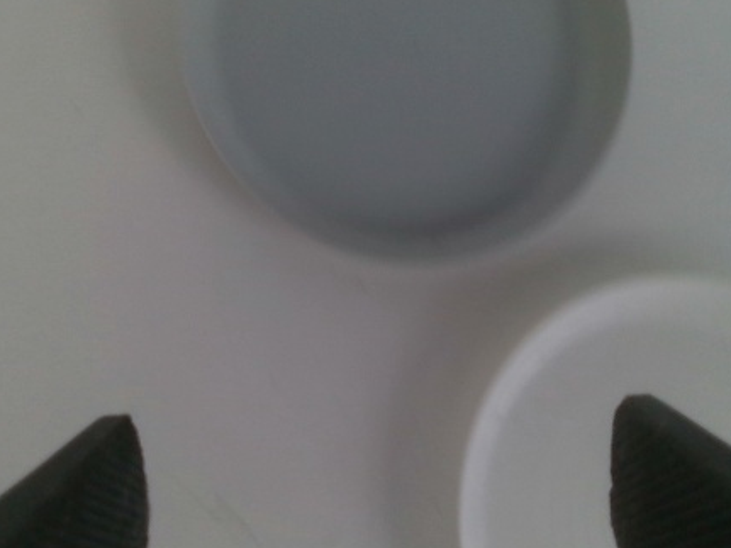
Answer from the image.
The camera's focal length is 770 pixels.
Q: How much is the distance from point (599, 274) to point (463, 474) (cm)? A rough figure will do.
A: 11 cm
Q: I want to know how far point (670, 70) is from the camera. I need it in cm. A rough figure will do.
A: 36 cm
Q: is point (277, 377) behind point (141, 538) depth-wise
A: yes
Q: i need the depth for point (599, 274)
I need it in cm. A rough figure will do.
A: 33 cm
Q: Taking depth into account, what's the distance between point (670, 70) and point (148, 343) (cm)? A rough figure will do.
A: 27 cm
